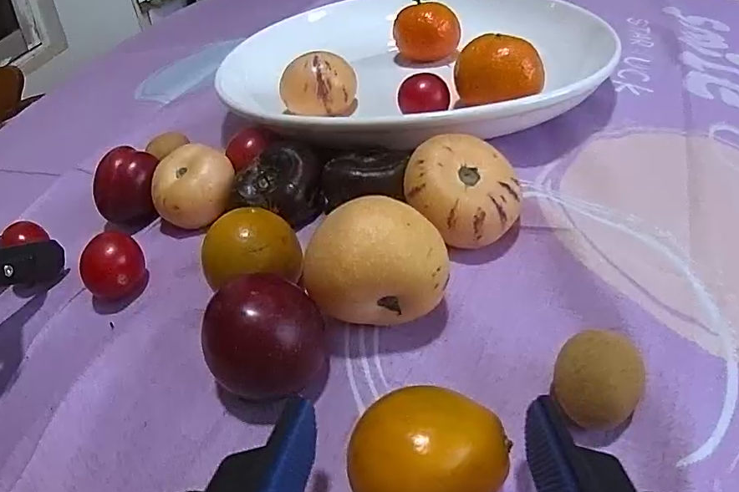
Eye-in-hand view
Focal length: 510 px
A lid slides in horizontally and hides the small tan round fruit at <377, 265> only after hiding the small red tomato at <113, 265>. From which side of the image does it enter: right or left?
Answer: Left
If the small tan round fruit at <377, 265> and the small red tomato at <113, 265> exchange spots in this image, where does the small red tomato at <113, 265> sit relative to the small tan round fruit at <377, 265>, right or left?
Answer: Right
